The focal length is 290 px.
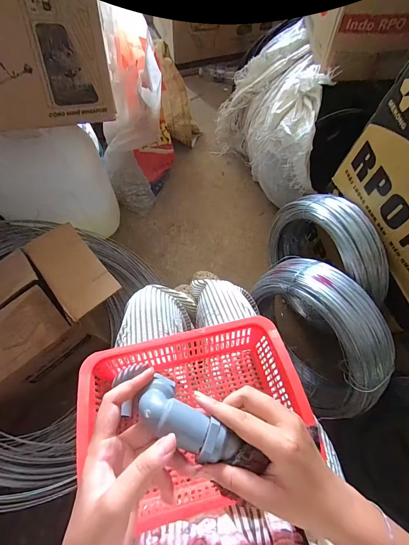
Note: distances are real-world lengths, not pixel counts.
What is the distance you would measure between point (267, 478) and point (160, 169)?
113.4 cm

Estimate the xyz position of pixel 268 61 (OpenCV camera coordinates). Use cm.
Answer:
(23.7, -77.8, 106.8)

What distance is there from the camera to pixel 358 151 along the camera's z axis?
73.0cm

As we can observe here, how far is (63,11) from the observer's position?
566 mm

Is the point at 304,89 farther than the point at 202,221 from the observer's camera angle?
No

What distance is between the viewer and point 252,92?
1111 mm

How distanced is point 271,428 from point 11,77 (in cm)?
75.9

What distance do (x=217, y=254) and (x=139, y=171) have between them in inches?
17.35

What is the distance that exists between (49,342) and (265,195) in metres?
0.945

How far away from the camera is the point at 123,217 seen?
1.161m

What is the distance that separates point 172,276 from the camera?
109.3 cm

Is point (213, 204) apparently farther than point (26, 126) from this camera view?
Yes

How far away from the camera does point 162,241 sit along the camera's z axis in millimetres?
1156

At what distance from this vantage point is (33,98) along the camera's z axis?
0.620 m

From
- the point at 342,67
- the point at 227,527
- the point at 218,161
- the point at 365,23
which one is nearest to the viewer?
the point at 227,527

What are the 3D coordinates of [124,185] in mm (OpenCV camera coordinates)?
(-313, -338, 1131)

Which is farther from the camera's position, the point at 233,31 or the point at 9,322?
the point at 233,31

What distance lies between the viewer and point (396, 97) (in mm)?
595

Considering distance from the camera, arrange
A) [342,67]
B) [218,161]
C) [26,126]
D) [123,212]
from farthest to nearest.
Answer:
[218,161]
[123,212]
[342,67]
[26,126]

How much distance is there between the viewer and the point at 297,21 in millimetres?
1080

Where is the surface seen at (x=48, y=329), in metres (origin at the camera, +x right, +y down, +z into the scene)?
(-0.360, 0.131, 0.669)

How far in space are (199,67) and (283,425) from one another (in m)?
1.741

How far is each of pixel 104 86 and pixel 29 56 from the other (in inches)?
6.19
